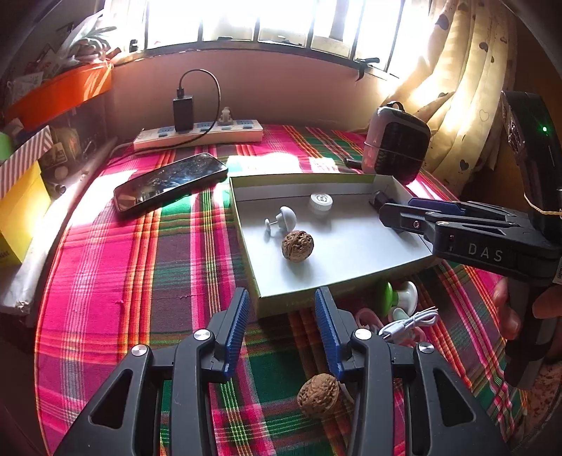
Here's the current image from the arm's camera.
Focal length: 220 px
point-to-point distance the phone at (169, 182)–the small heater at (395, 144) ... 34.1 cm
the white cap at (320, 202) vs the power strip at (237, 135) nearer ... the white cap
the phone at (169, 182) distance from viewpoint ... 24.7 cm
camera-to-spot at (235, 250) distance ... 20.2 cm
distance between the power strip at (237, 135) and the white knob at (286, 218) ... 25.0 cm
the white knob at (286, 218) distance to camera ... 21.0 cm
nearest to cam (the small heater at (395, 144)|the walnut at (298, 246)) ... the walnut
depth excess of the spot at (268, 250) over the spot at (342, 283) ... 5.3 cm
